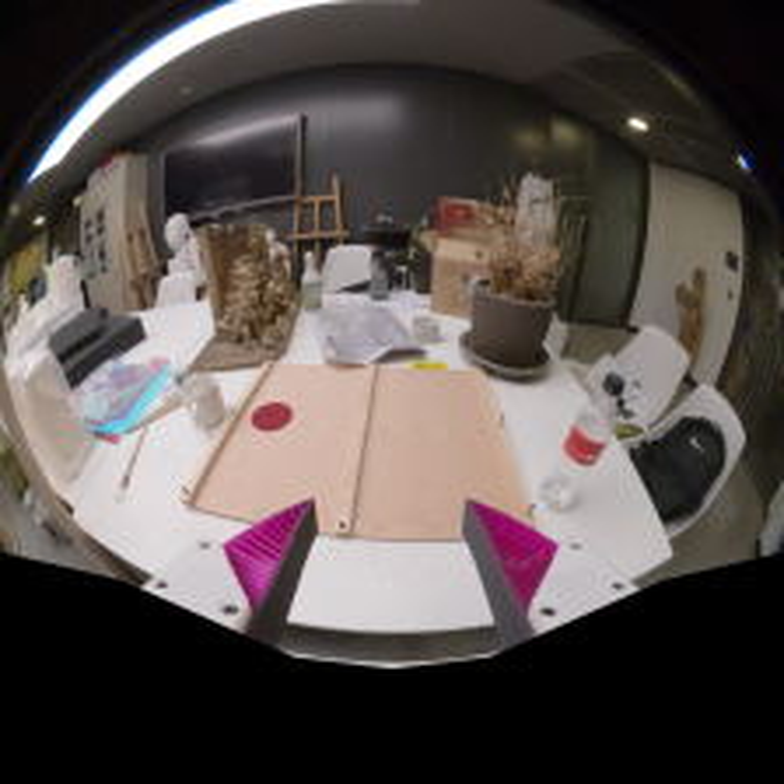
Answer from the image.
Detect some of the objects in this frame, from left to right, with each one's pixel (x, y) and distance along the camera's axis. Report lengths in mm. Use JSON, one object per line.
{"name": "white chair", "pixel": [176, 288], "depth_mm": 1647}
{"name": "white cup", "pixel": [201, 397], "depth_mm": 507}
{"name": "wall-mounted black television", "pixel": [253, 162], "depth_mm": 1823}
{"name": "brown sculpture", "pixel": [253, 302], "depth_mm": 763}
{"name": "red disc", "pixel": [271, 418], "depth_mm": 584}
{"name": "clear plastic bottle", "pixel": [313, 281], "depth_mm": 991}
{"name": "white chair", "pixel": [344, 264], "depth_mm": 1901}
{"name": "newspaper sheet", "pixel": [362, 334], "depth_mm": 898}
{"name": "clear plastic bottle", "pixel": [379, 274], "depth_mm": 1120}
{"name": "wooden board", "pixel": [383, 453], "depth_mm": 529}
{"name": "white cup", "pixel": [425, 330], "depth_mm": 853}
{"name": "cardboard box", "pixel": [456, 264], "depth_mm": 959}
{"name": "clear plastic bottle", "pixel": [589, 435], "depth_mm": 335}

